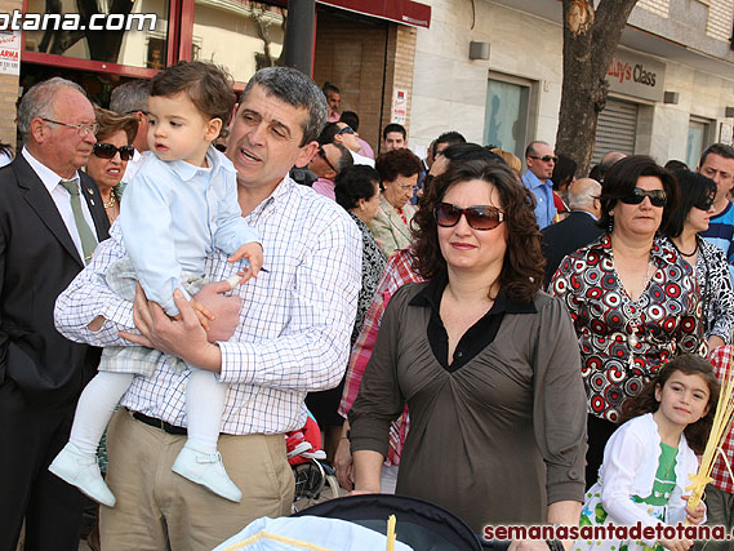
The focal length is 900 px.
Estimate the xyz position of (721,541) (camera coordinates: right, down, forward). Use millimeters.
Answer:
(2055, 1540, 5194)

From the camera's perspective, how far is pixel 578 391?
2857 millimetres

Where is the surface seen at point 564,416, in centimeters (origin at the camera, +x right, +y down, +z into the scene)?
(61, 44, 280)

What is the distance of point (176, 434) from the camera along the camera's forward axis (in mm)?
2840

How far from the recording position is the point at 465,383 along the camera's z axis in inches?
115

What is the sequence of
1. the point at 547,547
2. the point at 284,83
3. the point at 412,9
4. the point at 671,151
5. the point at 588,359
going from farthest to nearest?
the point at 671,151
the point at 412,9
the point at 588,359
the point at 284,83
the point at 547,547

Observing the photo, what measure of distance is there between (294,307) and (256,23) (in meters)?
11.2

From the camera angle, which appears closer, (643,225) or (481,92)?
(643,225)

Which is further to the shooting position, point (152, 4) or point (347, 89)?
point (347, 89)

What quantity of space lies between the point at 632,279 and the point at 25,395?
9.98 ft

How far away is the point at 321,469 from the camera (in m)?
4.16

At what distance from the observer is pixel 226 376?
2648 millimetres

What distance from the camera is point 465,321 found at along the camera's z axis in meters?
3.04

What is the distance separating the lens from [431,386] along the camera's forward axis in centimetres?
298

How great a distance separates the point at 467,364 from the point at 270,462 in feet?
2.32

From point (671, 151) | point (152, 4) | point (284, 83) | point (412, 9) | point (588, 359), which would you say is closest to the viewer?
point (284, 83)

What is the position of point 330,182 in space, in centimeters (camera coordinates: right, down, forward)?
(-31, -79, 770)

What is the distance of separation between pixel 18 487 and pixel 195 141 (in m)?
2.14

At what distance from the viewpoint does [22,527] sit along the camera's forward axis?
461 centimetres

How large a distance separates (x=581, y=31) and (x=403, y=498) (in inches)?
420

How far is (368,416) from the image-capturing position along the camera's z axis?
124 inches

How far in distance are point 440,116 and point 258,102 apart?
13670 mm

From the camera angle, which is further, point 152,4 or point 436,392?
point 152,4
